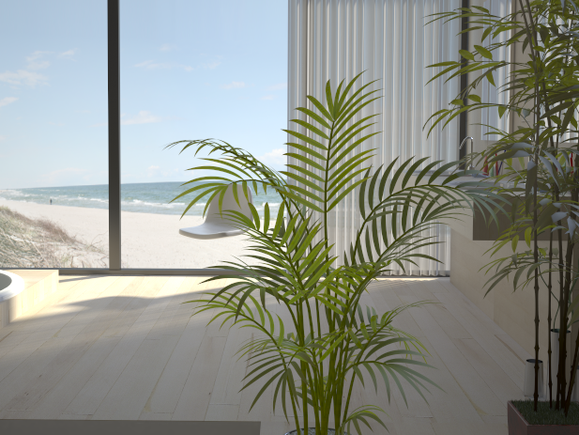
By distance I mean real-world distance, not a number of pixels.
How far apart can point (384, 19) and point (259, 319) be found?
2351mm

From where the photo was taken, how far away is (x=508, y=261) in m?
4.27

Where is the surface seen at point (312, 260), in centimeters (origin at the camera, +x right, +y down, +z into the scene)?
(6, 12, 224)

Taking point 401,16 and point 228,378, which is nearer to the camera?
point 228,378

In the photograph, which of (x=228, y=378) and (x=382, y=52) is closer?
(x=228, y=378)

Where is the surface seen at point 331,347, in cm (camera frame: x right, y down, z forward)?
(11, 33, 212)

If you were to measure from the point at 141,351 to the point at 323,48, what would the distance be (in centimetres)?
271

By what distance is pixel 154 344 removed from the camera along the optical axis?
4019 mm

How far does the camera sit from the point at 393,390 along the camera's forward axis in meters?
3.34

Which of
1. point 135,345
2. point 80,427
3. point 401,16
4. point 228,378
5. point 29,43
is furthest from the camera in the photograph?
point 29,43

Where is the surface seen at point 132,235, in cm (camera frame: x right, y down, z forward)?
(-303, 34, 1606)

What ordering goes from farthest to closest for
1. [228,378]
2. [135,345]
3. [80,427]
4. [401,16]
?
[401,16]
[135,345]
[228,378]
[80,427]

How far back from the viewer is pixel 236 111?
16024 millimetres

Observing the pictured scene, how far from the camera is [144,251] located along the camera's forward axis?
52.9 feet

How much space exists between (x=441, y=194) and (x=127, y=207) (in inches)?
565

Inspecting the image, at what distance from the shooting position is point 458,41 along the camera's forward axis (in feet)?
18.6

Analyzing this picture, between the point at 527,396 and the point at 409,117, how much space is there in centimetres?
281

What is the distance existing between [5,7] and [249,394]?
1338 cm

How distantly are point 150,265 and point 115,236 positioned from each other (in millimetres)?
10393

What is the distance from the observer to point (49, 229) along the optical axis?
1557cm

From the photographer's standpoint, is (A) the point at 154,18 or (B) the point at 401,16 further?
(A) the point at 154,18

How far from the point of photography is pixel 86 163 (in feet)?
51.5

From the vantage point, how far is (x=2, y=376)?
3.48 meters
